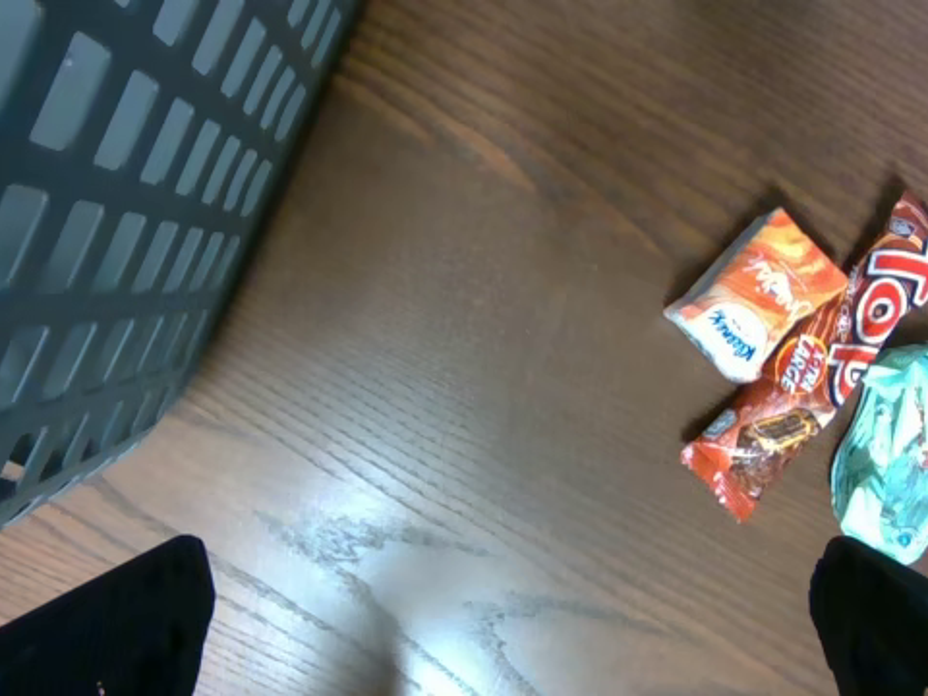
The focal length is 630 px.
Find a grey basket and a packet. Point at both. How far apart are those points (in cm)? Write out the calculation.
Grey basket: pixel (99, 116), depth ≈ 15.1 cm
Packet: pixel (772, 279), depth ≈ 29.8 cm
Difference across the image ≈ 22.6 cm
Depth difference = 29.8 - 15.1 = 14.7 cm
Straight-line distance = √(difference across the image² + depth difference²) = √(22.6² + 14.7²) = 27.0 cm
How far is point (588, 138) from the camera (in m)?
0.329
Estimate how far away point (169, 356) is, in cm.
27.0
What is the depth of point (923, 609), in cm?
7.0
